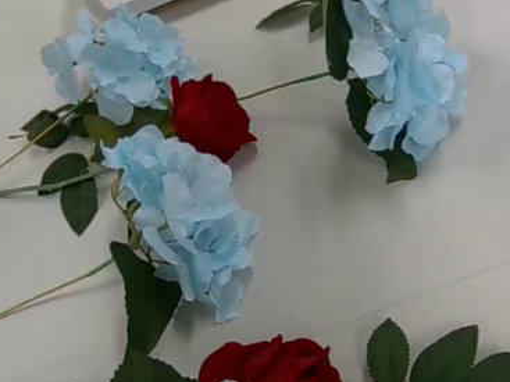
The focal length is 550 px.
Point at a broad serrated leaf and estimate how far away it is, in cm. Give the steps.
Location: (437, 374)
Edge pixels: (425, 349), (466, 377)
Size in the image = √((466 − 425)² + (377 − 349)²) = 50 px
Actual size ≈ 3.1 cm
Depth = focal length × actual size / size in the image = 550 × 3.1 / 50 = 34.1 cm
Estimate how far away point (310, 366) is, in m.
0.329
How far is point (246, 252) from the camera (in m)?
0.442
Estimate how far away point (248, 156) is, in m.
0.519
